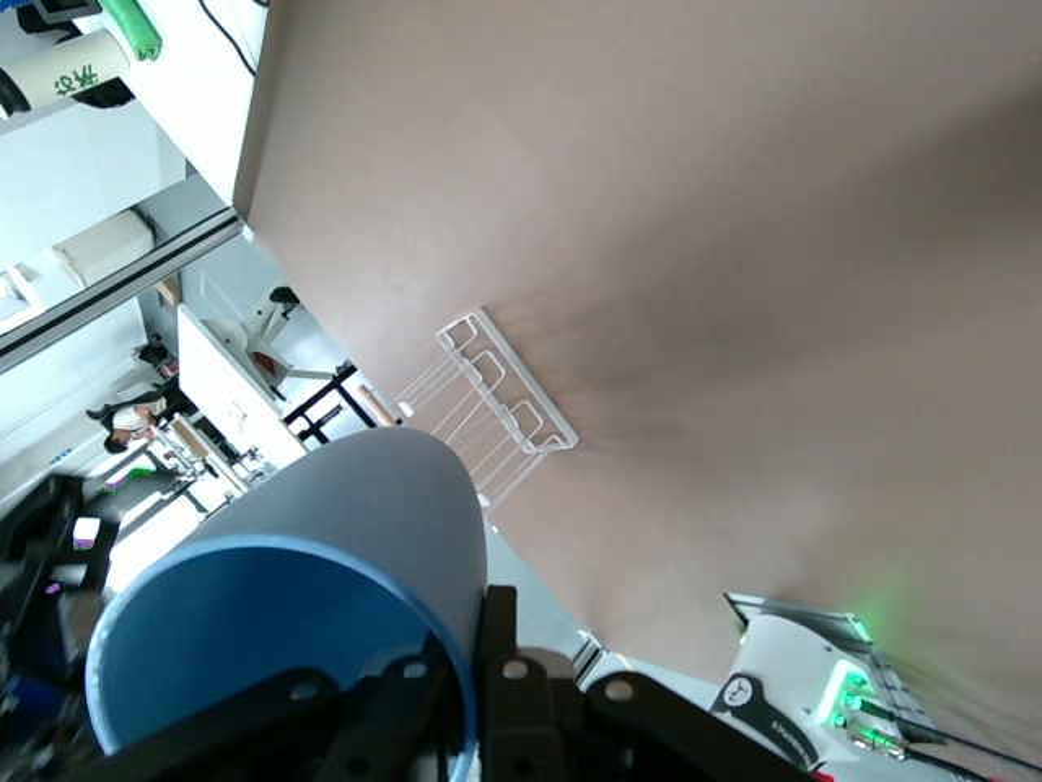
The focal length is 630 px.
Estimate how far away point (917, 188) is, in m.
0.384
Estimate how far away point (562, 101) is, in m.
0.520
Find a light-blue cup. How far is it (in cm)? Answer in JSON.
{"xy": [349, 557], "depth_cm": 11.1}
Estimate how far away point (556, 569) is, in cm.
127.7
